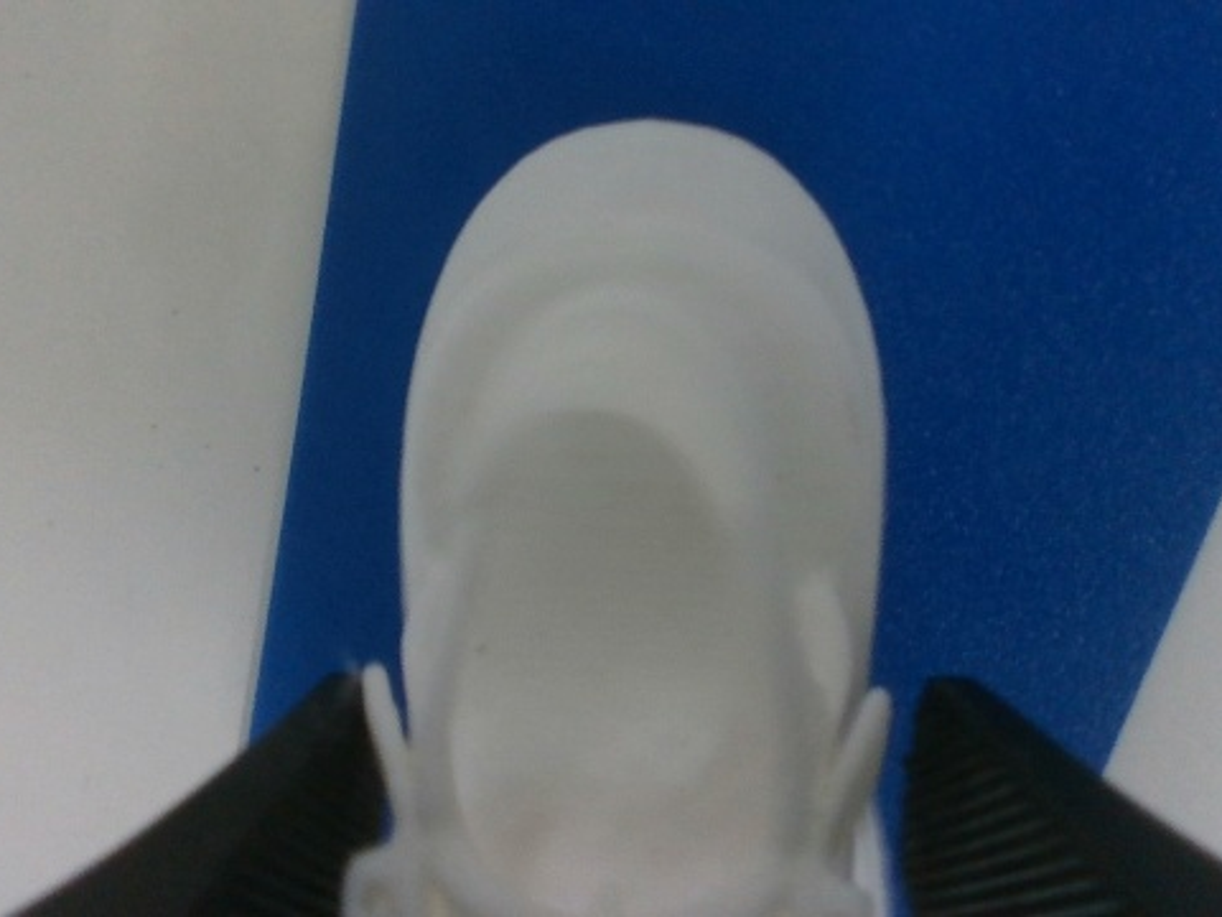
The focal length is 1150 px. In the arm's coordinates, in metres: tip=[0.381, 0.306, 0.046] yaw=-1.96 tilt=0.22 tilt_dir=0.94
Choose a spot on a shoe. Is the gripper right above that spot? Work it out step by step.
Shoe: at (637, 510)
Spot straight below the gripper: (667, 672)
Error right in the picture ≈ -0.004 m
Error up in the picture ≈ 0.019 m
Picture right, in the arm's axes = (cos(yaw), sin(yaw)) = (cos(-1.96), sin(-1.96)) = (-0.379, -0.925)
Picture up, in the arm's axes = (-sin(yaw), cos(yaw)) = (0.925, -0.379)
Move = error right × picture right + error up × picture up = -0.004 × (-0.379, -0.925) + 0.019 × (0.925, -0.379) = (0.019, -0.004) m
Goal = tip + move = (0.381, 0.306) + (0.019, -0.004) = (0.400, 0.302) m
Length of the move = √(0.019² + (-0.004)²) = 0.019 m
Lined up (within 0.02 m)? 0.019 < 0.02, so yes
